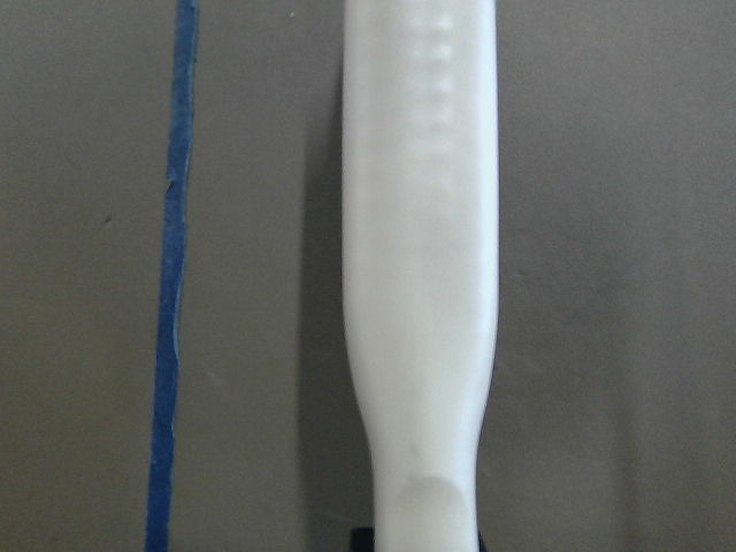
Prompt: Can you tell how far pixel (x=681, y=511) is from the camera? (in cm)
Response: 20.0 cm.

Prompt: what depth is pixel (x=614, y=273) at
(in cm)
Response: 20.3 cm.

Prompt: Compute the norm of the vector from pixel (x=315, y=405) to pixel (x=286, y=466). (in cm)
Response: 2.7 cm.

Prompt: Please give distance of pixel (x=614, y=273) from pixel (x=321, y=90). (in cm)
Response: 13.5 cm.

Prompt: Measure the straight-line distance from pixel (x=681, y=511) to pixel (x=637, y=534). (in cm)
Response: 1.8 cm.

Prompt: what is distance of pixel (x=286, y=466) to the camera
(in cm)
Response: 21.1 cm.

